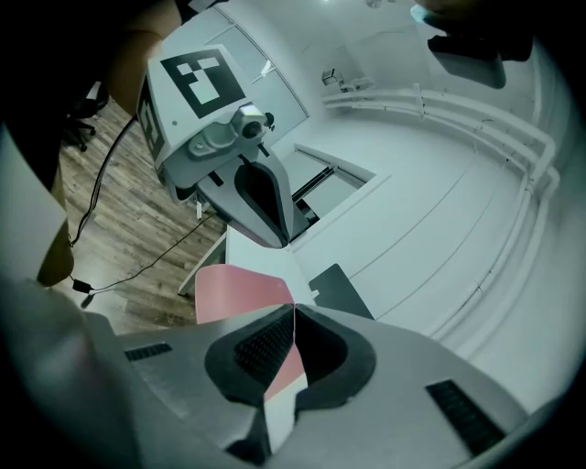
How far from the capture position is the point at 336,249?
3.184ft

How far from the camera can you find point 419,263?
63.2 cm

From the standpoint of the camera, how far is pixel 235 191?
0.112m

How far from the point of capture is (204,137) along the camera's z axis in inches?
3.13

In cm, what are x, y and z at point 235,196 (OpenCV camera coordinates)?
(-5.0, -3.1, 11.3)

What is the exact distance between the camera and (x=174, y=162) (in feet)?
0.248

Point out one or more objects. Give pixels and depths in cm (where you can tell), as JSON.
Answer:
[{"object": "white table", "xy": [249, 249], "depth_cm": 58.8}, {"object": "thin pink sheet", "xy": [241, 288], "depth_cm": 38.3}, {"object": "black cable", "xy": [153, 263]}]

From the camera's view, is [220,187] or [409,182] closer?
[220,187]

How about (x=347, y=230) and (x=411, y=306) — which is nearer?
(x=411, y=306)

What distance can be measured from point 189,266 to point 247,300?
0.948 meters

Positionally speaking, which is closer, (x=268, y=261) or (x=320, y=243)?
(x=268, y=261)

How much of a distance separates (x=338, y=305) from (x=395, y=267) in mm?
417

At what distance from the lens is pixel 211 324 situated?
0.061m

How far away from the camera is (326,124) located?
2233 mm

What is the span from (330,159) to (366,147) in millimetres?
507

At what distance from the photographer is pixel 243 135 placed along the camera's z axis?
93 millimetres

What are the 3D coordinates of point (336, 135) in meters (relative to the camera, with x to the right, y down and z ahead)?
(0.661, -1.481, 1.807)

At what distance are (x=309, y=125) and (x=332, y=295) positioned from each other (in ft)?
9.725
